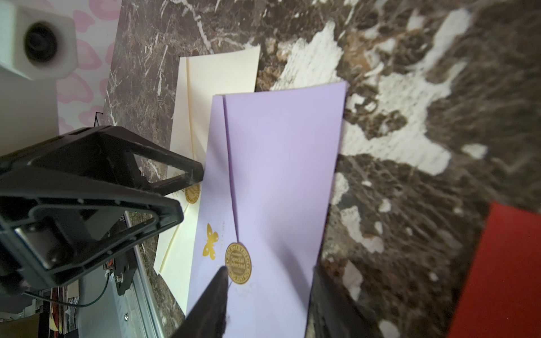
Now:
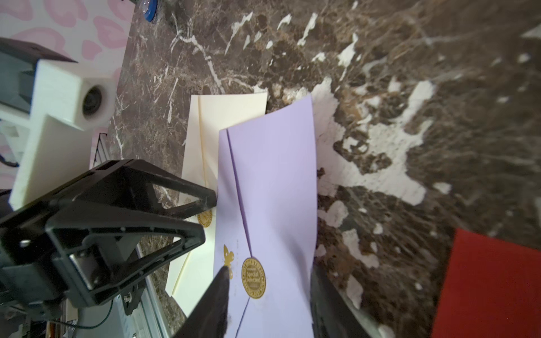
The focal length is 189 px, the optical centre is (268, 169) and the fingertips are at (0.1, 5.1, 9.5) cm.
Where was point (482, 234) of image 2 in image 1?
[529, 210]
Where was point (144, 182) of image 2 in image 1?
[123, 151]
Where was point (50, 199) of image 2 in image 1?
[3, 161]
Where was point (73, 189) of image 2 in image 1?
[33, 152]
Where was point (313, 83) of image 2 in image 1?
[312, 32]
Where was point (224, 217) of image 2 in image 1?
[213, 194]
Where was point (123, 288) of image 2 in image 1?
[90, 268]
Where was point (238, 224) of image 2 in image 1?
[226, 204]
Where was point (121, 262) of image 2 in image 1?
[89, 240]
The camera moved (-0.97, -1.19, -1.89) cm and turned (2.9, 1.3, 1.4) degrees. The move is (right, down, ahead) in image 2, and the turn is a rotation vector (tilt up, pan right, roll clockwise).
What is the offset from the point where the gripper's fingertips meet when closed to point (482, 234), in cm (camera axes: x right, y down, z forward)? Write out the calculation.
In image 1: (529, 210)
Lens distortion: small
Without the rotation = (529, 210) rotated by (-2.9, -1.3, -1.4) degrees = (521, 212)
Disparity in x = 521 − 482 = 39 px
Pixels from centre = 521 − 268 = 253 px
Depth = (focal length × move right − pixels from centre × move ahead) ÷ disparity = (189 × (-0.97) − 253 × (-1.89)) ÷ 39 = (-183.33 − (-478.17)) ÷ 39 = 294.84 ÷ 39 = 7.6 cm
Right of the camera ≈ 8.6 cm
Down from the camera ≈ 2.4 cm
From the fingertips = (right, down, depth) − fingertips = (8.6, 2.4, 7.6) − (0.1, 5.1, 9.5) = (8.5, -2.7, -1.9) cm
Would the fingertips close on that exact spot? no
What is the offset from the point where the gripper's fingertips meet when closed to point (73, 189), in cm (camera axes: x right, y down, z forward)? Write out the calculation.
In image 1: (33, 152)
Lens distortion: small
Without the rotation = (33, 152) rotated by (-2.9, -1.3, -1.4) degrees = (22, 167)
Disparity in x = 22 − 73 = -51 px
Pixels from centre = 22 − 268 = -246 px
Depth = (focal length × move right − pixels from centre × move ahead) ÷ disparity = (189 × (-0.97) − (-246) × (-1.89)) ÷ (-51) = (-183.33 − 464.94) ÷ (-51) = -648.27 ÷ (-51) = 12.7 cm
Right of the camera = (x − centre x) × depth ÷ focal length = (73 − 268) × 12.7 ÷ 189 = -13.1 cm
Down from the camera = (y − centre y) × depth ÷ focal length = (189 − 169) × 12.7 ÷ 189 = 1.3 cm
From the fingertips = (right, down, depth) − fingertips = (-13.1, 1.3, 12.7) − (0.1, 5.1, 9.5) = (-13.2, -3.8, 3.2) cm
Would the fingertips close on that exact spot? no
